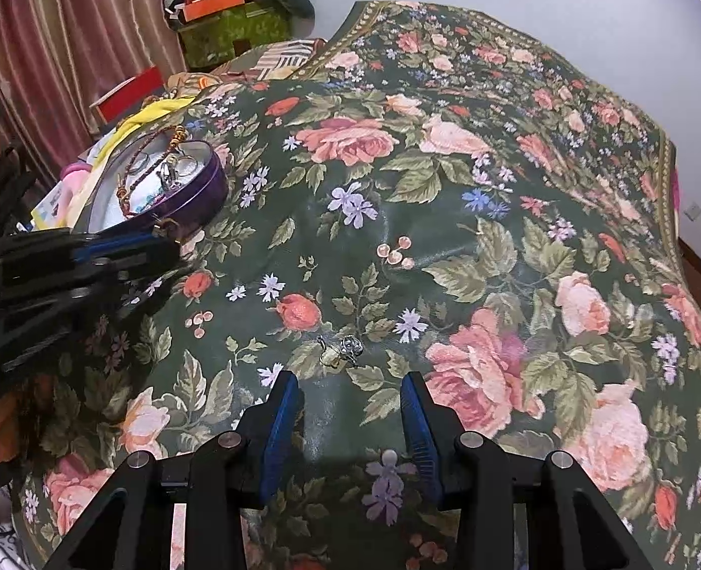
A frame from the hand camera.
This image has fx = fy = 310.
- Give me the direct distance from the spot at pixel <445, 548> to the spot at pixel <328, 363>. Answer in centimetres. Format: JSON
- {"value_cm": 9.5}
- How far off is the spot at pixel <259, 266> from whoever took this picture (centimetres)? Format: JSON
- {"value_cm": 16.5}
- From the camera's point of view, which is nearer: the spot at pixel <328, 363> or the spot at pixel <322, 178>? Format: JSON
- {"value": "spot at pixel <328, 363>"}
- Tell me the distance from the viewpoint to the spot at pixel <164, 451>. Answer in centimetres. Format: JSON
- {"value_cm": 11.2}
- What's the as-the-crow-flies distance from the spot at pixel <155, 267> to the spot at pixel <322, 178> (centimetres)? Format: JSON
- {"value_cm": 10.3}
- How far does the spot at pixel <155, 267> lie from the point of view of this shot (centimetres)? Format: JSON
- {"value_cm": 14.2}
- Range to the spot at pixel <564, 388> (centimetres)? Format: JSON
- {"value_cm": 10.5}
